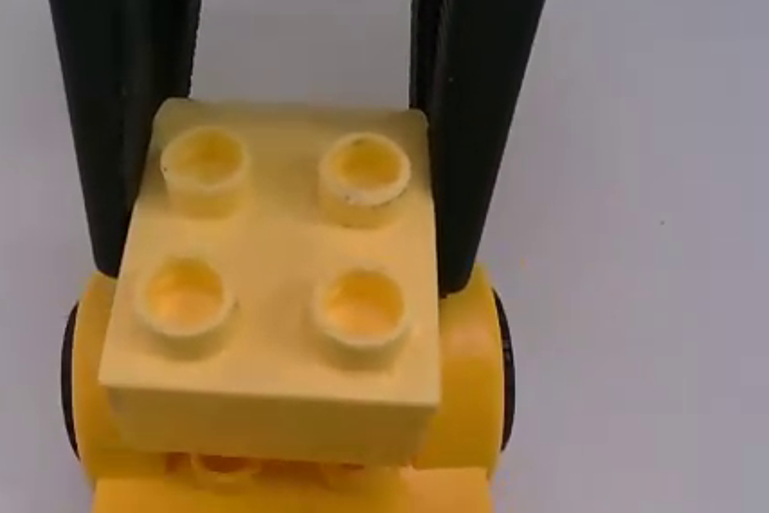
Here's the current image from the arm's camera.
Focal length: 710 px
1. I need the width of the yellow block located at [272, 332].
0.031 meters
